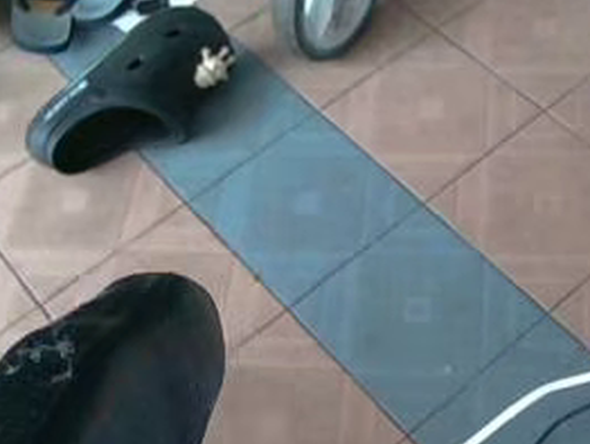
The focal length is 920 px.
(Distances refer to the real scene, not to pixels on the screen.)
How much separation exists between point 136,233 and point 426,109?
360 millimetres

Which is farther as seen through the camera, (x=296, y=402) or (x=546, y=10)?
(x=546, y=10)

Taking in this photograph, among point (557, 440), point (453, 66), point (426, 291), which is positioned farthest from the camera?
point (453, 66)

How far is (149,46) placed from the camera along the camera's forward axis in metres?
1.081

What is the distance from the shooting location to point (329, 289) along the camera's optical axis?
978 mm

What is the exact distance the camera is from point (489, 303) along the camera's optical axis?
93.3 centimetres

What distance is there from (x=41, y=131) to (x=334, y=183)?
324 millimetres

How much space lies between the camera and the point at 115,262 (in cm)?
104.7

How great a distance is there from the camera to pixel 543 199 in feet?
3.227

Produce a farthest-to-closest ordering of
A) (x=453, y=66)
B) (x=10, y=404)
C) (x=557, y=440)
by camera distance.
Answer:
(x=453, y=66), (x=557, y=440), (x=10, y=404)

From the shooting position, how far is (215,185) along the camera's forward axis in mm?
1078

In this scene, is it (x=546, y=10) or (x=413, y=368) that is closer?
(x=413, y=368)

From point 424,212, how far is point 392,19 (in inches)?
11.53

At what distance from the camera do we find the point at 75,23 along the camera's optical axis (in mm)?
1240

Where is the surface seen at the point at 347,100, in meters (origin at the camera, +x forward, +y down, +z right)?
(1.107, -0.145, 0.065)

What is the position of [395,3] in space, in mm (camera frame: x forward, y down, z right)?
(1176, -278, 130)

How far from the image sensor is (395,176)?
1036 millimetres

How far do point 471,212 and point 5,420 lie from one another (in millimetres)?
947

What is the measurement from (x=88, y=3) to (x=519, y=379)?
74.2cm

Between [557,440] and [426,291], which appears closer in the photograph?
[557,440]

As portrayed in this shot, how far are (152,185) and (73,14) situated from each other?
0.950 feet

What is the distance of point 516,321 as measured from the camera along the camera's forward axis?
916 mm

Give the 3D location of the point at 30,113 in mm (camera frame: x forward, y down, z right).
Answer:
(1185, -130, -315)
